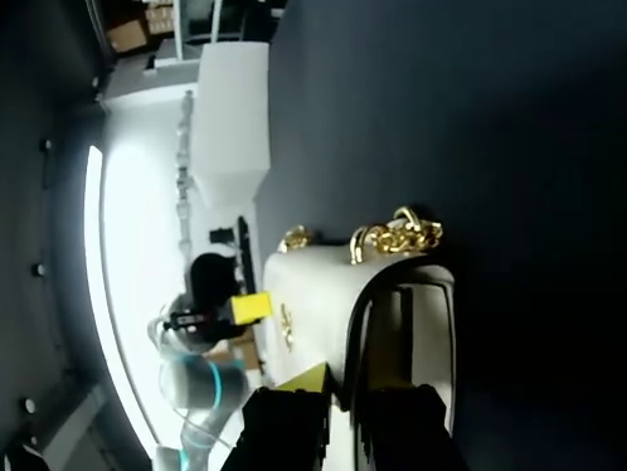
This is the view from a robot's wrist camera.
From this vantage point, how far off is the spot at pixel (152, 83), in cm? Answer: 244.9 centimeters
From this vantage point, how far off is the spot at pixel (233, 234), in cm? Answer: 206.7 centimeters
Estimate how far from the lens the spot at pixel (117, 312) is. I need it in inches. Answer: 88.6 inches
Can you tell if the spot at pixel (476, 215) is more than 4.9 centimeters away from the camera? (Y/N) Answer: Y
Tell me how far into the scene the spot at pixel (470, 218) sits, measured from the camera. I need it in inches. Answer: 3.6 inches
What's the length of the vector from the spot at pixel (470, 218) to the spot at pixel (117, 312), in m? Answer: 3.191 meters
